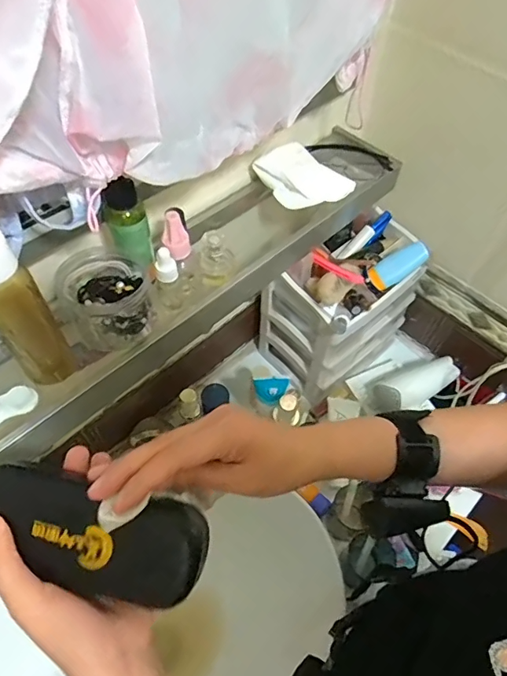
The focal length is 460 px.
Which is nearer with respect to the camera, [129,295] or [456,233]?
[129,295]

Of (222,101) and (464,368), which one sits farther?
(464,368)

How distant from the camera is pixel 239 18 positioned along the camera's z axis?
379mm

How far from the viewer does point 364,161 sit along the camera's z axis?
0.658m

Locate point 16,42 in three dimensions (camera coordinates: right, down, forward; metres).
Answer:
(-0.118, -0.147, 0.246)

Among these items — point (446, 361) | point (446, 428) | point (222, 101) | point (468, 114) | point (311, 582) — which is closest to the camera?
point (446, 428)

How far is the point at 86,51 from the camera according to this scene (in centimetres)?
28.9

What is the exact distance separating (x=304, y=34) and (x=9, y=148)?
28.0 cm

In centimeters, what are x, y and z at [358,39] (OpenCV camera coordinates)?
(10.5, -29.3, 47.5)

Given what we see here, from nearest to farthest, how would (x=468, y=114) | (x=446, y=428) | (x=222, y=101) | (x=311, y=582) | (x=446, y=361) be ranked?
1. (x=446, y=428)
2. (x=222, y=101)
3. (x=468, y=114)
4. (x=311, y=582)
5. (x=446, y=361)

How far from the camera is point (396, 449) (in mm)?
364

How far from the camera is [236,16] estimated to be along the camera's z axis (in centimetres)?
37.7

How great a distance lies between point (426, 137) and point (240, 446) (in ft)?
1.988

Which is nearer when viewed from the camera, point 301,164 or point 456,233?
point 301,164

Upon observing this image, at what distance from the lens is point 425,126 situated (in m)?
0.695

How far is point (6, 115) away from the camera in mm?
264

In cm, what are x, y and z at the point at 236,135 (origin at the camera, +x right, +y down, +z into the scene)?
(-1.5, -19.3, 46.0)

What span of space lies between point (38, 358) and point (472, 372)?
0.796 meters

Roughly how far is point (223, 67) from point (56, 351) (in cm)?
28.0

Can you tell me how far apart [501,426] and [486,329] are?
50.8cm

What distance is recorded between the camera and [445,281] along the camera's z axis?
821 millimetres

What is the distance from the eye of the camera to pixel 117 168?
1.225 ft

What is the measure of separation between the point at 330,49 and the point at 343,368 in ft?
1.668
